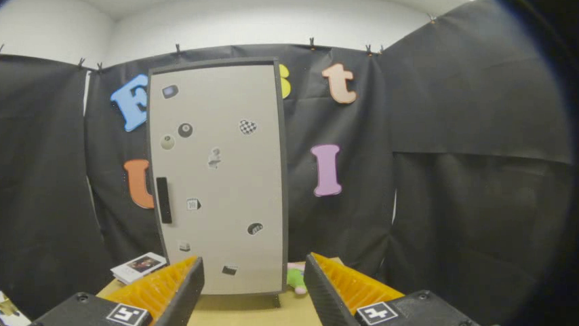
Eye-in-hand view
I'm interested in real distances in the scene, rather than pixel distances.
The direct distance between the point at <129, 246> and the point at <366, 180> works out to 1364 mm.
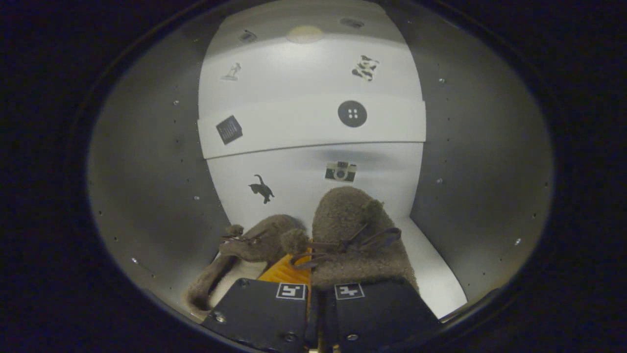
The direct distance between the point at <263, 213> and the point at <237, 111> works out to 194 mm.
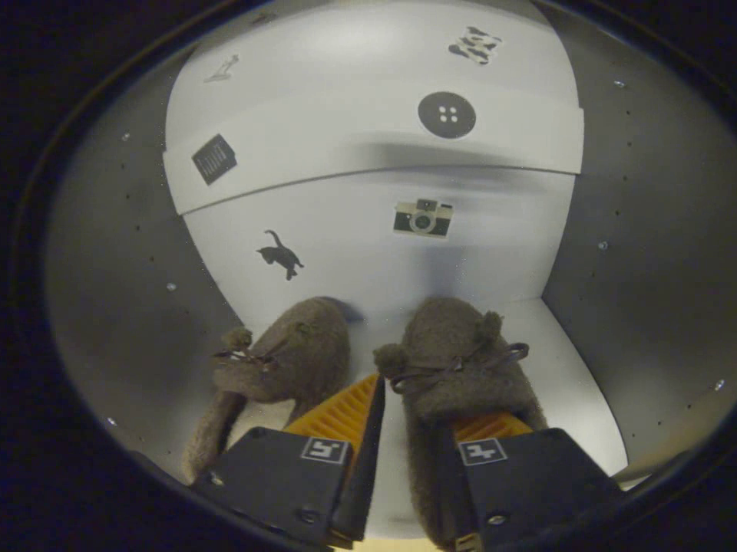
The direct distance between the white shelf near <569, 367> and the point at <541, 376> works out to 32 mm.
